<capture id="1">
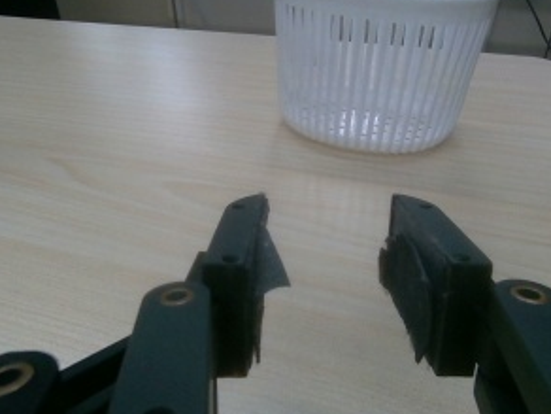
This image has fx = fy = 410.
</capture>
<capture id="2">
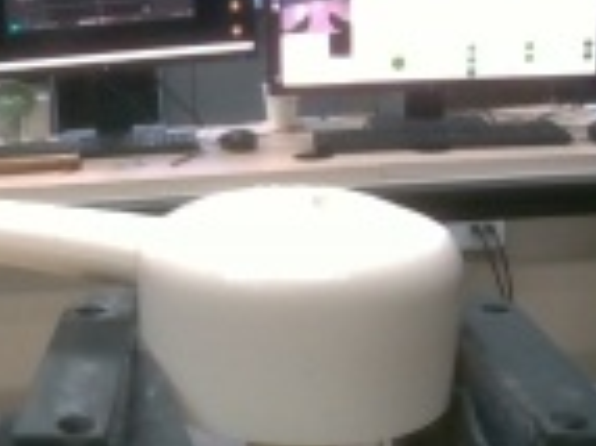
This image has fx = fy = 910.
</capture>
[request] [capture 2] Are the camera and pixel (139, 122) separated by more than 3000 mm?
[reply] no
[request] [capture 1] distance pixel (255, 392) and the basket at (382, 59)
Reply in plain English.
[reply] The 3D distance between pixel (255, 392) and the basket at (382, 59) comes to 178 mm.
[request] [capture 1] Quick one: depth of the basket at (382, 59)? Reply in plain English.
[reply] The camera sees the basket at (382, 59) at a depth of 222 mm.
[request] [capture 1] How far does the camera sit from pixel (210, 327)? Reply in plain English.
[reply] Along the camera's viewing axis, pixel (210, 327) is 63 mm out.
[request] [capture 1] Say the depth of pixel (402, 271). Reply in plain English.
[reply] The picture puts pixel (402, 271) at a depth of 90 mm.
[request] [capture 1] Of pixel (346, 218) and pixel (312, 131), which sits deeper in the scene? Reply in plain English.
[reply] Of pixel (346, 218) and pixel (312, 131), the one farther from the camera is pixel (312, 131).
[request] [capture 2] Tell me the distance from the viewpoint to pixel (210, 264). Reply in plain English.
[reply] Pixel (210, 264) appears at a camera distance of 80 mm.
